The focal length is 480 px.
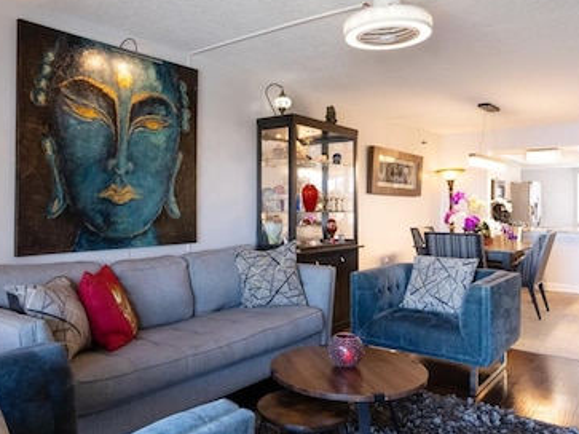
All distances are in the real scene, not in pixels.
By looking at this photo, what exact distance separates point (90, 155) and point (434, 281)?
8.27 ft

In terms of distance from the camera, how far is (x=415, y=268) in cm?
371

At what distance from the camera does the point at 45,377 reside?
1668 mm

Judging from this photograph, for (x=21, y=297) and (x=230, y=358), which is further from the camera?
(x=230, y=358)

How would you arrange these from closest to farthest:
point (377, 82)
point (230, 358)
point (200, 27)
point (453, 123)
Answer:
point (230, 358)
point (200, 27)
point (377, 82)
point (453, 123)

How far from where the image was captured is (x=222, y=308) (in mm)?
3429

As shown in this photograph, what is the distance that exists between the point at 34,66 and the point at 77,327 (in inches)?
62.1

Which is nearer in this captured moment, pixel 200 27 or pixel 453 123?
pixel 200 27

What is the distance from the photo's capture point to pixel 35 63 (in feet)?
9.17

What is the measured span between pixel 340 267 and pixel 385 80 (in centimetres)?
179

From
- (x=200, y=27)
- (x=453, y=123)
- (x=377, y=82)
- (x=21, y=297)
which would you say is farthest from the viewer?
(x=453, y=123)

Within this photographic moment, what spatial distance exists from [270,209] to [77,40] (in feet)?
6.90

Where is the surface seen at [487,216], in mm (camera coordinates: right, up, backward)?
(3206, 13, -8016)

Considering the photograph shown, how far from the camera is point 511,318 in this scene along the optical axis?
3.35 meters

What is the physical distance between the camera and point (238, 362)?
2.85 metres

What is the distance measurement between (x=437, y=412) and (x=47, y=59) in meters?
3.11

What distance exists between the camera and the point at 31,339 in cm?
196

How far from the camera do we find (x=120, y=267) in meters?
2.99

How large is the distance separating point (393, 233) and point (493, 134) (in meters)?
2.32

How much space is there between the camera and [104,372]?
84.8 inches

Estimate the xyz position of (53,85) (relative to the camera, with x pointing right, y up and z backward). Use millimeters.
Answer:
(-1438, 799, -2880)

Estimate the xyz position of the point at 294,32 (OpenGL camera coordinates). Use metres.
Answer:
(0.03, 1.26, -3.30)

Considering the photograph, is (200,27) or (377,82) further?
(377,82)
